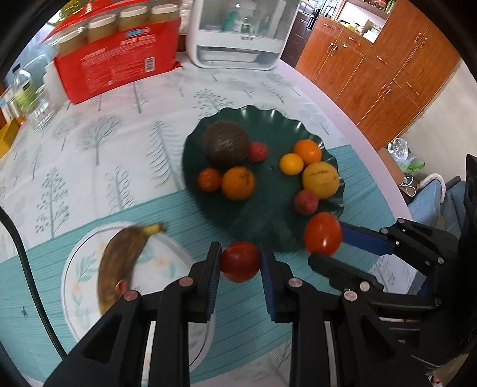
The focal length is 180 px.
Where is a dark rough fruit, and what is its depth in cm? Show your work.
Position in the image: (226, 143)
Edge pixels: (203, 151), (248, 138)
Size in pixels = sqrt((248 - 203)^2 + (151 - 138)^2) = 47 px
True size ≈ 5.7 cm
Distance from the camera = focal length * true size / size in pixels = 180 * 5.7 / 47 = 21.8 cm
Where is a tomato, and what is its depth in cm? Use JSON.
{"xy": [241, 258], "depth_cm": 11.2}
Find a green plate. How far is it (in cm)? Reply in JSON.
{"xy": [267, 216], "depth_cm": 22.6}
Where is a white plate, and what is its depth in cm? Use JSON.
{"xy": [163, 261], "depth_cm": 18.5}
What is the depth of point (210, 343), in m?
0.155
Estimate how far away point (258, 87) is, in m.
0.373
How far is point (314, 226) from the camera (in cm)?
12.7
